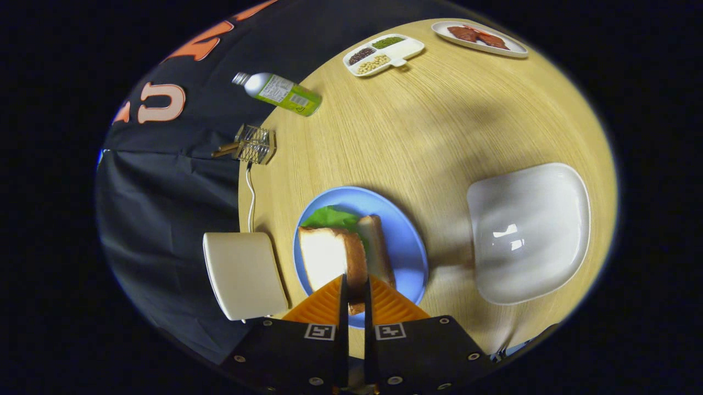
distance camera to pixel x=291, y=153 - 372mm
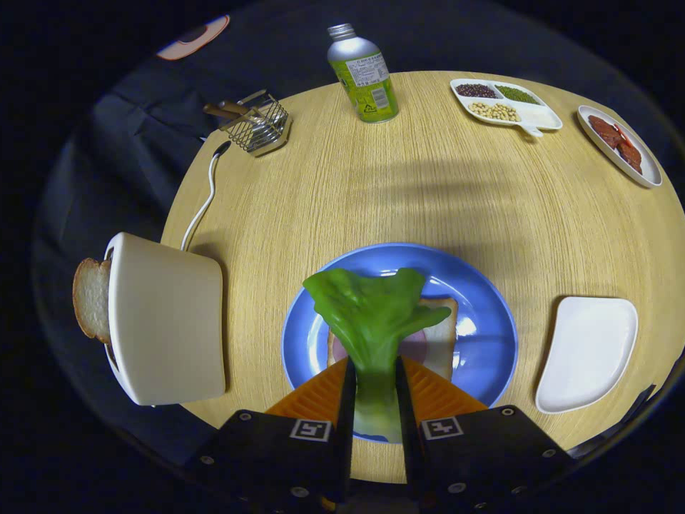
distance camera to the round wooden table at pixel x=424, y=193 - 234mm
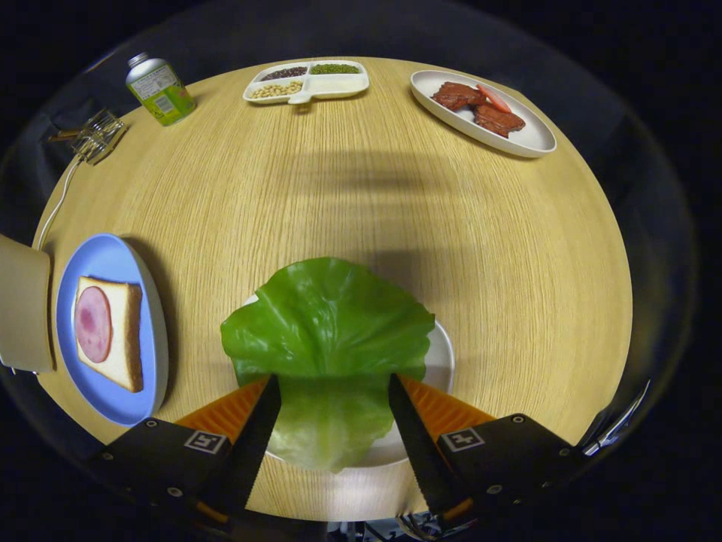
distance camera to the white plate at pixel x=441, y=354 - 155mm
